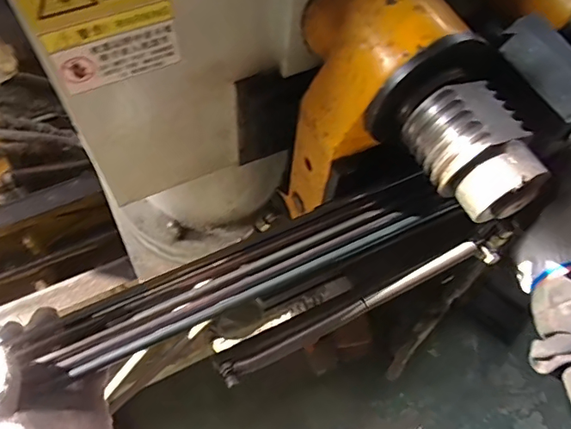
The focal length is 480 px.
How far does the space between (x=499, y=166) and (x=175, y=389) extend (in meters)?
1.242

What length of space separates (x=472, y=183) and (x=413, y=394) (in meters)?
1.191

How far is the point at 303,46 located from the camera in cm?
51.2

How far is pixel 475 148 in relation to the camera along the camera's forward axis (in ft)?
1.290

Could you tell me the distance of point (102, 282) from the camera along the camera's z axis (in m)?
0.942

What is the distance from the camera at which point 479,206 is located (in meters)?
0.397

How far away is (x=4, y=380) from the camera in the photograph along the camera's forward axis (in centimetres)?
36.4

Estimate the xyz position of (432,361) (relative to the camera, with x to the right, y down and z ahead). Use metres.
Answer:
(0.446, 0.446, 1.471)

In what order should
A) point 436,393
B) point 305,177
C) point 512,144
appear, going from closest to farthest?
point 512,144 < point 305,177 < point 436,393

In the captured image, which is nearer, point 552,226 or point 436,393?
point 552,226

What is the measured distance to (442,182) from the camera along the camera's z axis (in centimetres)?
42.3

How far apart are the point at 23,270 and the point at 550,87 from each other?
3.225 ft

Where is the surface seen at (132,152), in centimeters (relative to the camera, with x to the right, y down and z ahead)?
(-17.8, -7.2, 56.3)

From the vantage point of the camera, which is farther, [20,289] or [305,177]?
[20,289]

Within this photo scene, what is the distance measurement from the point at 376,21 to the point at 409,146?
11.4 cm

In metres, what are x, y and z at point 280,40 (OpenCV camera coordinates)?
(-0.005, -0.184, 0.511)

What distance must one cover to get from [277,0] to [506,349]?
1.373m

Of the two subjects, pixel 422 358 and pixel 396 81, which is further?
pixel 422 358

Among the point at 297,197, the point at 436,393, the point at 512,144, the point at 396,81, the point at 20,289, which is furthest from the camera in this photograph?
the point at 436,393

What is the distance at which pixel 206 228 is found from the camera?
0.883 metres

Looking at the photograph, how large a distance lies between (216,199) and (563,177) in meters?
0.519

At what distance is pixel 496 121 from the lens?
40.3 centimetres

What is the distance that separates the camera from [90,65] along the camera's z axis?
44.4cm
